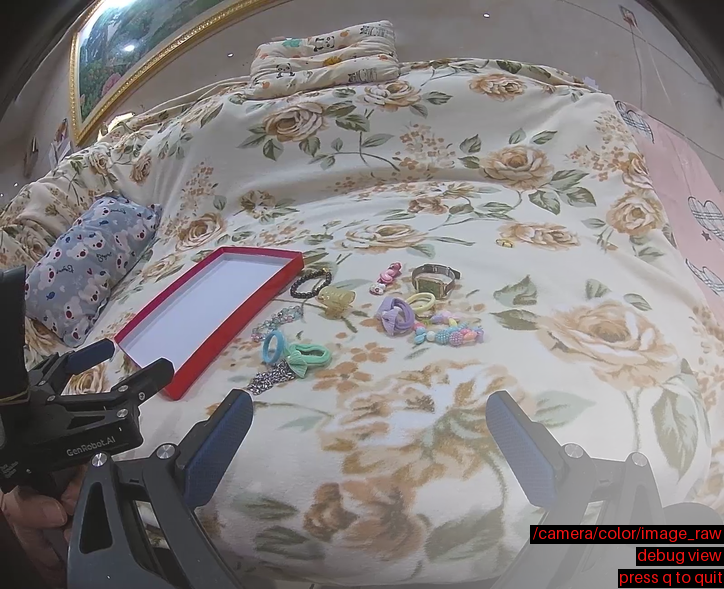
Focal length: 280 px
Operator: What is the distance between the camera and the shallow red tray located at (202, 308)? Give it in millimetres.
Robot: Around 387 mm
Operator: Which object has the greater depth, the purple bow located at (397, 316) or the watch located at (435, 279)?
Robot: The watch
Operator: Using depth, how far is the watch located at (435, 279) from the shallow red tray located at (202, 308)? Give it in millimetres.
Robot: Around 349 mm
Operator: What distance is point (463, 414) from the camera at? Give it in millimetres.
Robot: Around 186 mm
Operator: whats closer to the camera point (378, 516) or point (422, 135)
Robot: Point (378, 516)
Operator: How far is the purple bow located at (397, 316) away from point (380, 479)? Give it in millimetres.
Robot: Around 159 mm
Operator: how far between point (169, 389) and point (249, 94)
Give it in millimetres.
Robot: Around 807 mm
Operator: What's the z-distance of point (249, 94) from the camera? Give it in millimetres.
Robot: Around 579 mm
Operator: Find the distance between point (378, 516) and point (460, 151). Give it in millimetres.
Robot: Around 719 mm
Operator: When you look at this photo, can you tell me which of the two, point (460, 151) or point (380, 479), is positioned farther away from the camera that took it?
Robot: Point (460, 151)
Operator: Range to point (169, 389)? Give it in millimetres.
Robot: Around 235 mm
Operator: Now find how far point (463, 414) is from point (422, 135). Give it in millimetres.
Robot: Around 650 mm
